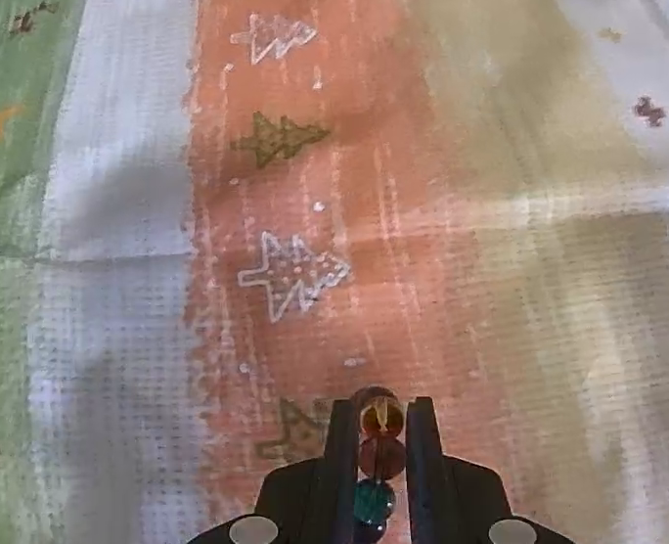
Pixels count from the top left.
Which is closer to the camera if you compare the surface at (59, 492) and the surface at (608, 212)?
Closer: the surface at (59, 492)
checking depth order, the surface at (383, 198) or the surface at (92, 353) nearer the camera?
The surface at (92, 353).
How far are the surface at (92, 353) and the surface at (608, 212) from each other? Answer in millimetres. Roughly is fine.
I get 223 mm.
Estimate the distance from the camera to the surface at (390, 157). Answer in millimetres. Roughly is fine.
I'd say 258 mm.
What depth does the camera see the surface at (585, 423) at? Answer in millimetres. Roughly is fine.
About 208 mm.
how far is it the surface at (383, 198) to the surface at (59, 492)
Answer in millimetres. Roughly is fine.
Looks like 172 mm.
Say the depth of the surface at (97, 286). Answer in millimetres. Roughly is fine.
I'd say 222 mm.
